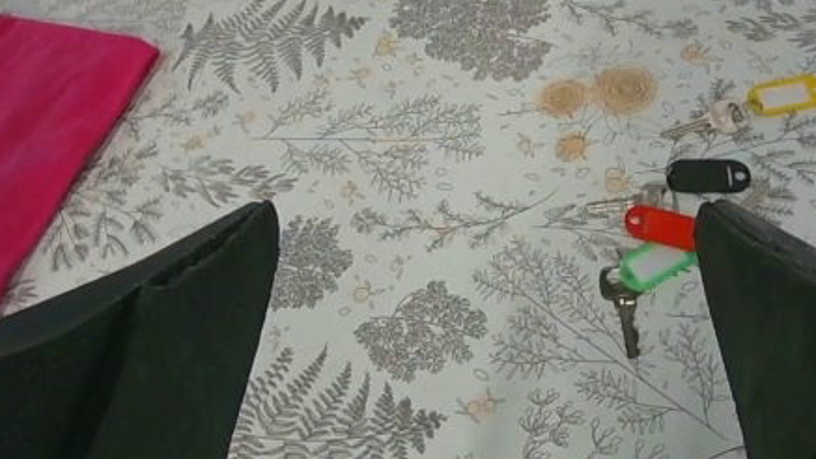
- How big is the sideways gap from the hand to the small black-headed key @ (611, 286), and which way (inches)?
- My estimate is 2.6in right.
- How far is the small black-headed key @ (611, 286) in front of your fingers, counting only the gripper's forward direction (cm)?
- Around 11.1cm to go.
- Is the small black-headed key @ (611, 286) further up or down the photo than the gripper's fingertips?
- In the photo, the small black-headed key @ (611, 286) appears further down.
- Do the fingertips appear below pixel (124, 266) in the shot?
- No.
